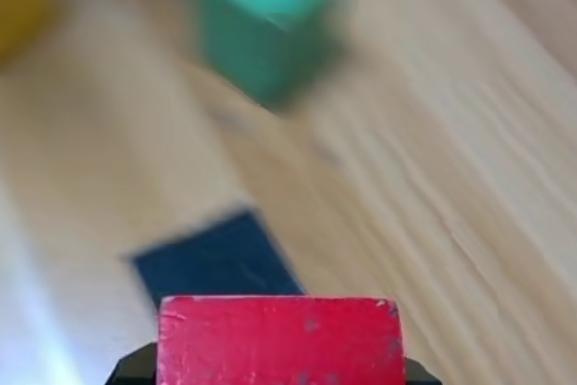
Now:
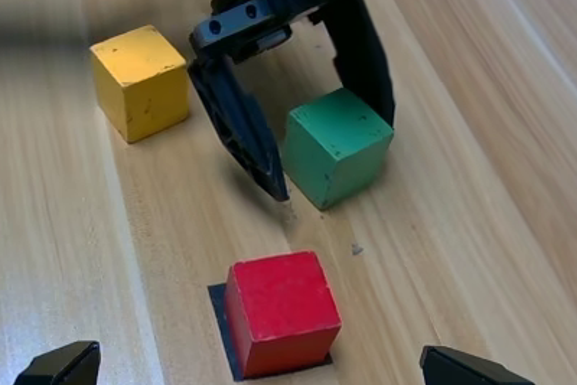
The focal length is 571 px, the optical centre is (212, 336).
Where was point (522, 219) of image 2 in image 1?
[519, 38]
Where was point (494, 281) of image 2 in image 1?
[501, 135]
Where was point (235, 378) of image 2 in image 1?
hidden
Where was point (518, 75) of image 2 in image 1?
out of view
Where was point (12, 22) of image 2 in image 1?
out of view
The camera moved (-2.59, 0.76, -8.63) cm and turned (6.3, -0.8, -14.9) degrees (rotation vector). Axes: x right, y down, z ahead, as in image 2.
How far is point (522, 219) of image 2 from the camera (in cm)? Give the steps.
Same point in image 1: (519, 38)
Lens distortion: small
With the camera's turn undone = (519, 38) rotated by (-6.3, 0.8, 14.9) degrees = (573, 196)
Disparity in x = 573 - 522 = 51 px
Pixels from centre = 573 - 212 = 361 px
Depth = (focal length * move right - pixels from centre * move ahead) / disparity = (571 * (-2.59) - 361 * (-8.63)) / 51 = (-1478.89 - (-3115.43)) / 51 = 1636.54 / 51 = 32.1 cm
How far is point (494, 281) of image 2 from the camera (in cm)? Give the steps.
Same point in image 1: (501, 135)
Lens distortion: small
With the camera's turn undone = (501, 135) rotated by (-6.3, 0.8, 14.9) degrees = (537, 281)
Disparity in x = 537 - 494 = 43 px
Pixels from centre = 537 - 212 = 325 px
Depth = (focal length * move right - pixels from centre * move ahead) / disparity = (571 * (-2.59) - 325 * (-8.63)) / 43 = (-1478.89 - (-2804.75)) / 43 = 1325.86 / 43 = 30.8 cm
